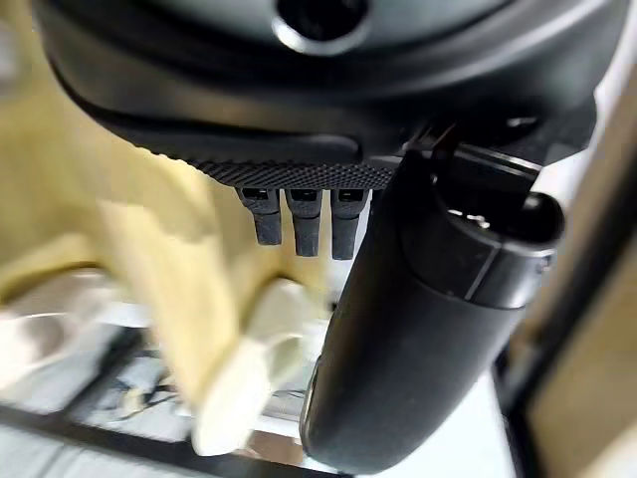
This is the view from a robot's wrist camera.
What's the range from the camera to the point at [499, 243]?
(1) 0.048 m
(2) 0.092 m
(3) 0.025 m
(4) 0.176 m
1
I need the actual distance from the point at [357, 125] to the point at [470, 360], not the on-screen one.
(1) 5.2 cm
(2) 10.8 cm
1
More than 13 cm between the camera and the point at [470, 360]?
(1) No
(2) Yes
1
